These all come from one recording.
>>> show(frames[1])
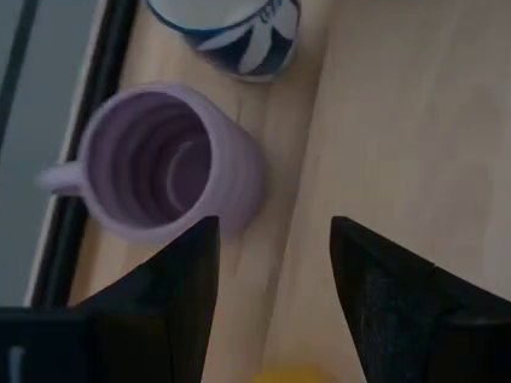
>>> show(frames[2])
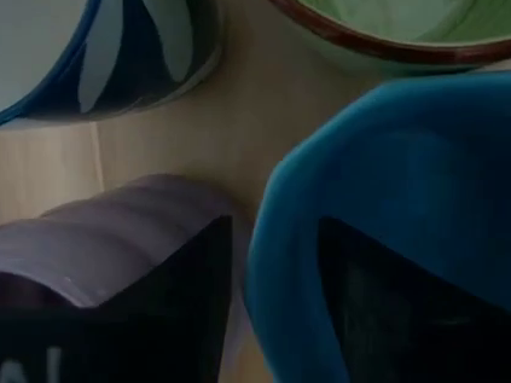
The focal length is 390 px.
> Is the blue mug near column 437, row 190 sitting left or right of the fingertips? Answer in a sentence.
To reach the blue mug near column 437, row 190, the hand has to go right.
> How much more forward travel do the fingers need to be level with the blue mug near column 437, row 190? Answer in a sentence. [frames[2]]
Projected onto the approach axis, the distance from the fingertips to the blue mug near column 437, row 190 comes to 4.6 centimetres.
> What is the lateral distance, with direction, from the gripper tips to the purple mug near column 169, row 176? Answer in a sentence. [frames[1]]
The TCP must translate sideways to align with the purple mug near column 169, row 176, by 6.1 centimetres left.
